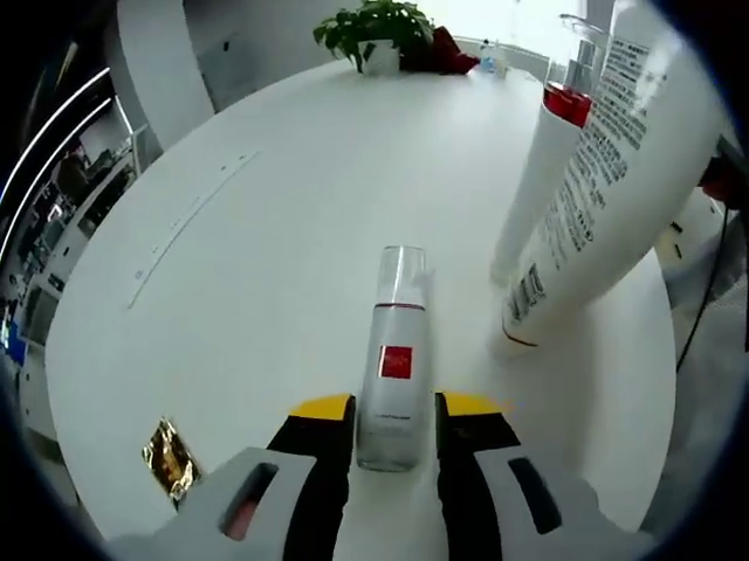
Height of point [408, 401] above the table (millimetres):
28
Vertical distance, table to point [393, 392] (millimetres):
29
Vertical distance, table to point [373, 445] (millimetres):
29
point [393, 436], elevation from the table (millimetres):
29
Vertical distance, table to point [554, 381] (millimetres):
0
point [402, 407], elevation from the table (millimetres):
29
